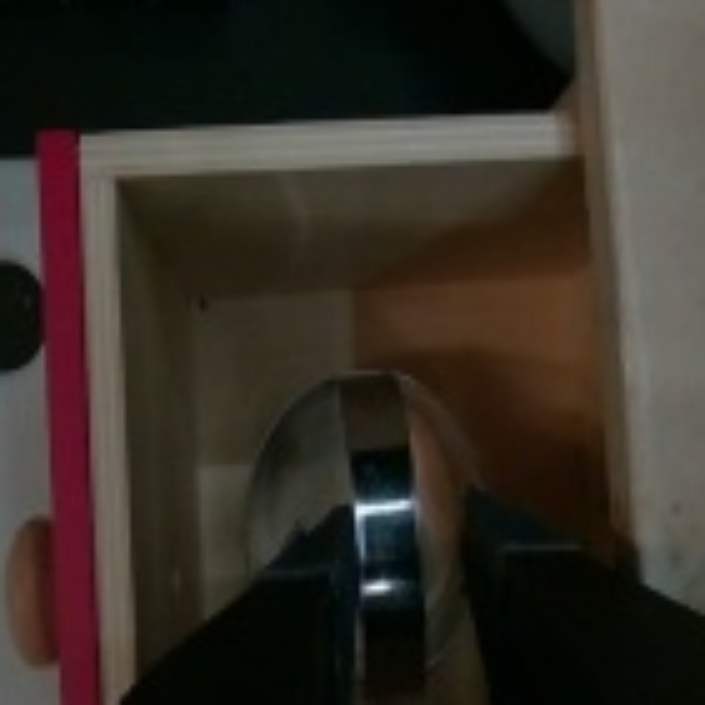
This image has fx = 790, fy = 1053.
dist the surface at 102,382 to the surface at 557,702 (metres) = 0.07
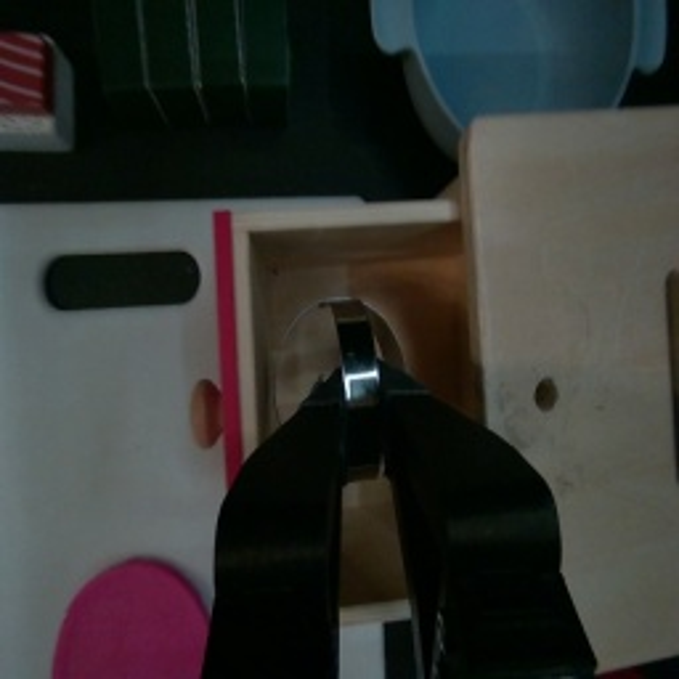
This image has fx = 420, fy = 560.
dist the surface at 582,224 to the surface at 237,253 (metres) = 0.11
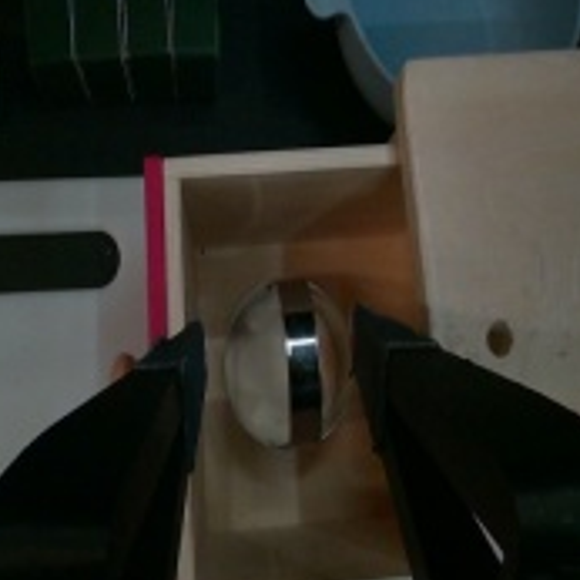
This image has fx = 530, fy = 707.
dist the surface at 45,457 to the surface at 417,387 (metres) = 0.07
